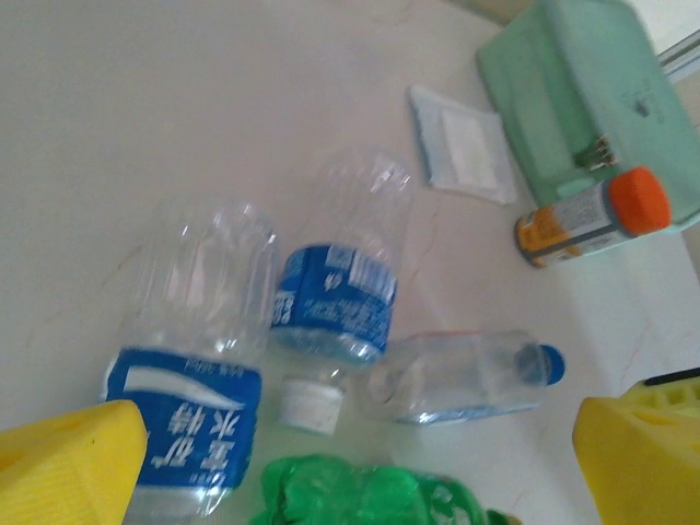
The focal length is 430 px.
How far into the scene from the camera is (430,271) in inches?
12.91

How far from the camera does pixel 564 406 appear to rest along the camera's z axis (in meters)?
0.36

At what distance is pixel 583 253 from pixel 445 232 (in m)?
0.12

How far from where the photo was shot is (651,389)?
204 millimetres

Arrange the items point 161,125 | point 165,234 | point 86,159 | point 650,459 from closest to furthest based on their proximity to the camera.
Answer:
1. point 650,459
2. point 165,234
3. point 86,159
4. point 161,125

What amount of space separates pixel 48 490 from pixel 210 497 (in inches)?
4.19

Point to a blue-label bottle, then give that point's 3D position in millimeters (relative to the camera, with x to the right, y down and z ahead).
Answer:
(198,373), at (-58, 42, 162)

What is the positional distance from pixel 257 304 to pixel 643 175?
309mm

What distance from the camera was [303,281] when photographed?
21.3 cm

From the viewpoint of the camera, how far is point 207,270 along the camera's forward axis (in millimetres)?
178

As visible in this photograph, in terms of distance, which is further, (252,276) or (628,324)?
(628,324)

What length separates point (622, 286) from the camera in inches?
18.78

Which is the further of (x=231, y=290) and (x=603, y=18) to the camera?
(x=603, y=18)

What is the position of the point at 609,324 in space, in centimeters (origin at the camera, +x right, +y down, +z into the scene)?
(26.7, 6.4, 43.9)

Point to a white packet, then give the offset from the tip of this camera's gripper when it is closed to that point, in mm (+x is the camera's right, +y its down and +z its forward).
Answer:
(465,148), offset (103, -138, 296)

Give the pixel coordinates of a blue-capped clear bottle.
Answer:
[459,377]

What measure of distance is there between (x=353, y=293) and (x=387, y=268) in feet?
0.09

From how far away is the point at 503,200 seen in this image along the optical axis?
399 millimetres

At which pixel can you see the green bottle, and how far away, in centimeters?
[361, 493], 19.6 centimeters

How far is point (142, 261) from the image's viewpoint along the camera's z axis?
0.730 ft

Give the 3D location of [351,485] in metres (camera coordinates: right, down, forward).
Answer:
(0.000, 0.103, 0.197)
